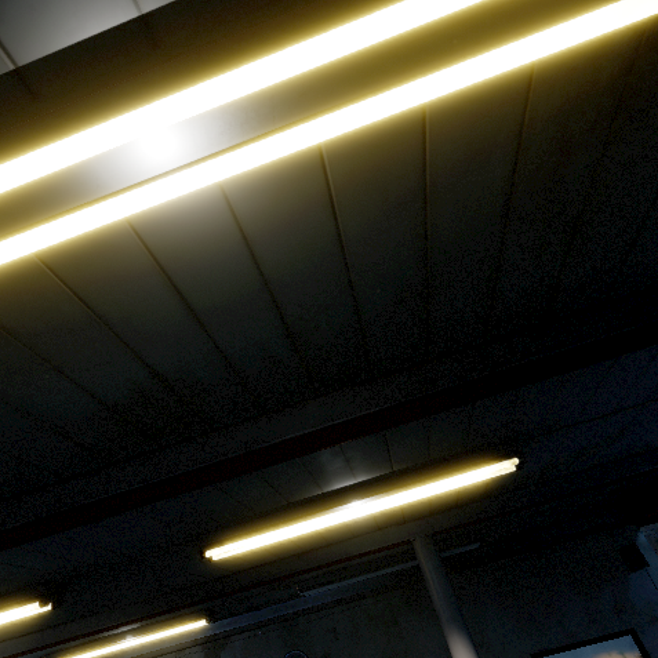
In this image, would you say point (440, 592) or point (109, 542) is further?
point (440, 592)

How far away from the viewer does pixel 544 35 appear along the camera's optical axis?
45.1 inches

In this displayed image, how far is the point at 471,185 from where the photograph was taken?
1.69 metres

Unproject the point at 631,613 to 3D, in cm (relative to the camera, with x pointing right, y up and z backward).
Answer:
(509, -485, -767)

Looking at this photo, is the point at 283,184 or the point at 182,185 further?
the point at 283,184

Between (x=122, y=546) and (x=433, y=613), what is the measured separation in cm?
668

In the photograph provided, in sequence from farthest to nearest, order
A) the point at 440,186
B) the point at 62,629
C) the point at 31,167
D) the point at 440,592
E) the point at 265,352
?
1. the point at 62,629
2. the point at 440,592
3. the point at 265,352
4. the point at 440,186
5. the point at 31,167

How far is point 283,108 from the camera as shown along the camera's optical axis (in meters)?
1.16

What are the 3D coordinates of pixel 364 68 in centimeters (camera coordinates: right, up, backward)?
(8, 64, -115)

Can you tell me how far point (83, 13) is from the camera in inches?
39.1

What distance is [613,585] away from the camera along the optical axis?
312 inches

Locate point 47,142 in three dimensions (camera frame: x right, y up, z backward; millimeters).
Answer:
(-690, 453, -1052)

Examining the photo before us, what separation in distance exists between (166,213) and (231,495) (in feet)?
8.66

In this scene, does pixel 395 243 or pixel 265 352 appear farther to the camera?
pixel 265 352

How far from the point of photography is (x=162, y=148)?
1144 millimetres

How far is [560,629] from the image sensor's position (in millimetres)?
7669

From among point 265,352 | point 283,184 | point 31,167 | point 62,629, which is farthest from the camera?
point 62,629

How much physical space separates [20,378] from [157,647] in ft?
30.3

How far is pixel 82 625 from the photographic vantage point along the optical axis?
5375mm

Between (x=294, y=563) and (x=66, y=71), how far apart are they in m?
5.66

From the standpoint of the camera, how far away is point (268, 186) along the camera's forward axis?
4.76 feet

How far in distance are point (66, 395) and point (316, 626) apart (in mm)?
8397

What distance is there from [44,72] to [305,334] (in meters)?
1.35
